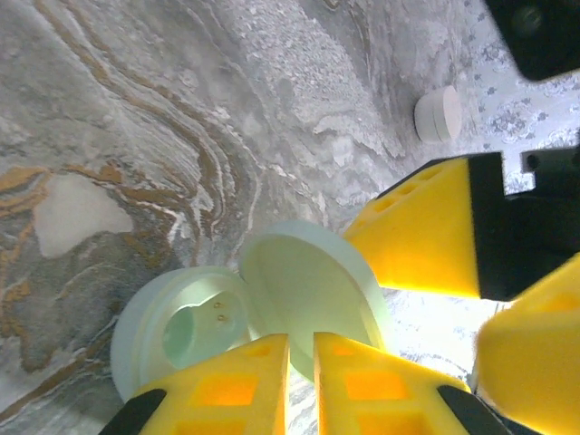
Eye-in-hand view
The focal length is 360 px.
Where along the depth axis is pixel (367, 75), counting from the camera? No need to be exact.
It's roughly 22 cm from the lens.

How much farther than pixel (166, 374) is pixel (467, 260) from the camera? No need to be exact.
Roughly 6 cm farther from the camera.

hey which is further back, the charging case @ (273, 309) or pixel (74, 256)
The charging case @ (273, 309) lies farther out.

